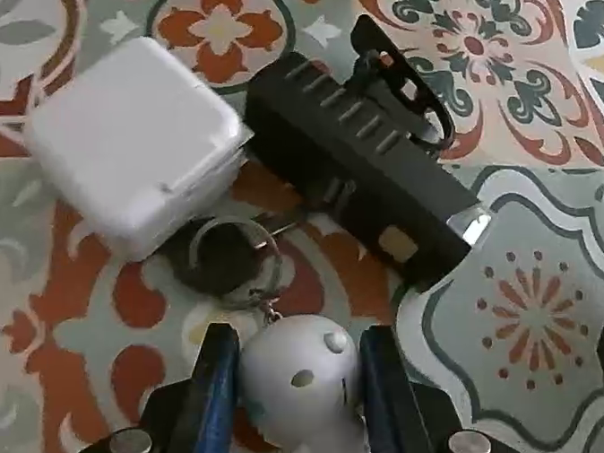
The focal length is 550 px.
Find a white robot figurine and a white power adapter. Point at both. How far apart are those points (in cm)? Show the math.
White robot figurine: pixel (297, 365), depth ≈ 10.4 cm
White power adapter: pixel (137, 143), depth ≈ 12.4 cm
Offset in the image plane ≈ 5.9 cm
Depth offset = 12.4 − 10.4 = 2.0 cm
Distance = √(offset in the image plane² + depth offset²) = √(5.9² + 2.0²) = 6.2 cm
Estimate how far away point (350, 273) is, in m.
0.15
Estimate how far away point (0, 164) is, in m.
0.15
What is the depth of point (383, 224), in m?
0.14
